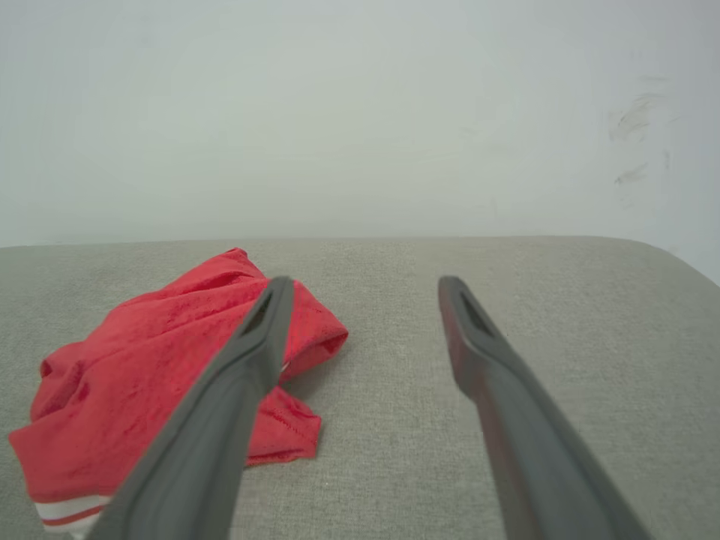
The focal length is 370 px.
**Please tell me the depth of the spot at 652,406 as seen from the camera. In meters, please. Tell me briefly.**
The spot at 652,406 appears at a camera distance of 0.244 m.

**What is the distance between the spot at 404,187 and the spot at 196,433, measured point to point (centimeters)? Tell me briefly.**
The distance from the spot at 404,187 to the spot at 196,433 is 58.6 cm.

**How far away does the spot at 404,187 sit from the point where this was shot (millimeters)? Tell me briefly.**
The distance from the camera to the spot at 404,187 is 614 mm.

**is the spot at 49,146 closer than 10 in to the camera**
No.

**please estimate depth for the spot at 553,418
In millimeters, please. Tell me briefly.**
The camera sees the spot at 553,418 at a depth of 64 mm.

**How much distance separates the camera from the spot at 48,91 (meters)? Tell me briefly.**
The distance between the lens and the spot at 48,91 is 0.589 m.

